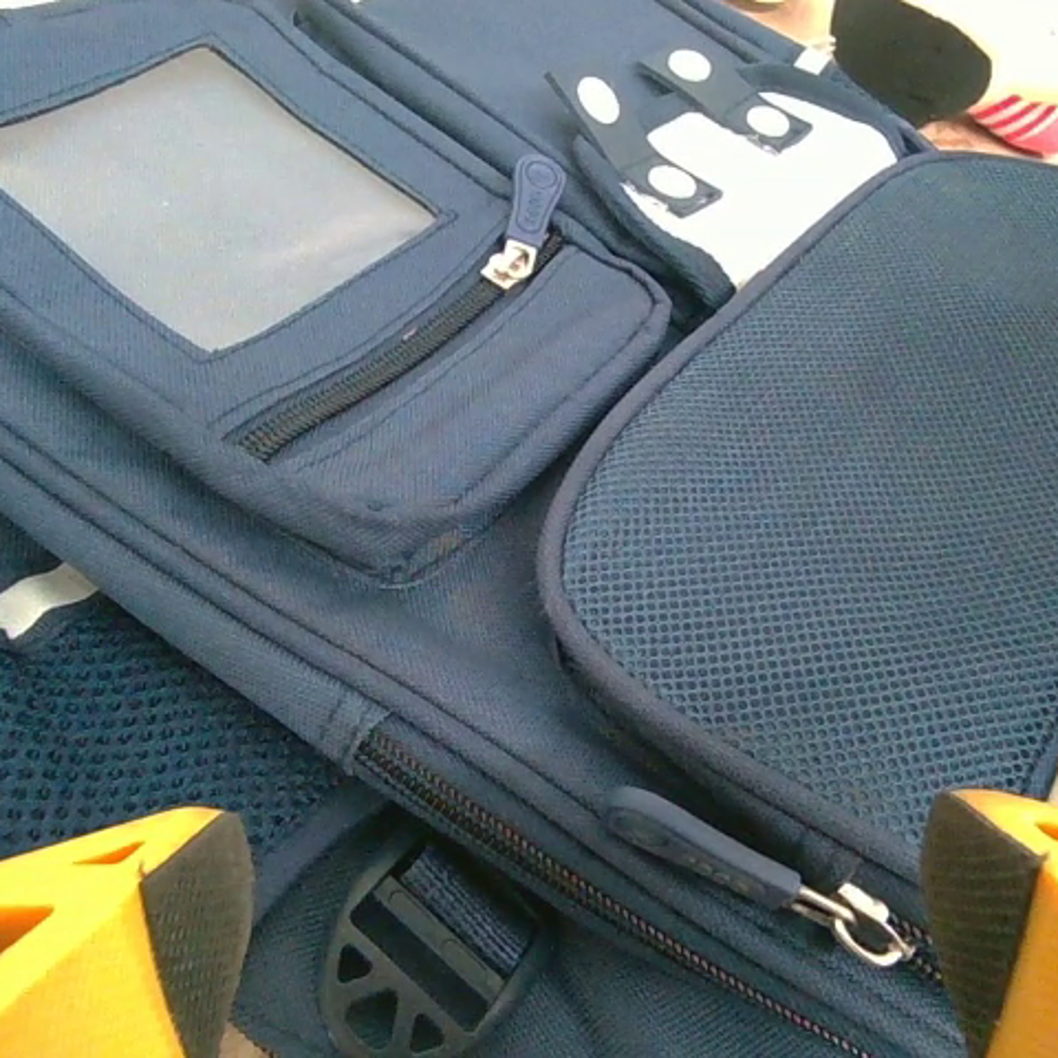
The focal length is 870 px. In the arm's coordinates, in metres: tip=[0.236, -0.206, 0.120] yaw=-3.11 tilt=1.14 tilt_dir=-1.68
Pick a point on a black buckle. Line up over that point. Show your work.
Black buckle: pixel (415, 970)
Where the gripper would land: (501, 939)
Error right in the picture ~ -0.012 m
Error up in the picture ~ -0.005 m
Picture right, in the arm's axes = (cos(yaw), sin(yaw)) = (cos(-3.11), sin(-3.11)) = (-1.000, -0.032)
Picture up, in the arm's axes = (-sin(yaw), cos(yaw)) = (0.032, -1.000)
Move = error right * picture right + error up * picture up = -0.012 * (-1.000, -0.032) + (-0.005) * (0.032, -1.000) = (0.012, 0.005) m
Target = tip + move = (0.236, -0.206) + (0.012, 0.005) = (0.248, -0.201) m
Length of the move = sqrt(0.012**2 + 0.005**2) = 0.013 m
Lined up to begin with (within 0.02 m)? 0.013 < 0.02, so yes
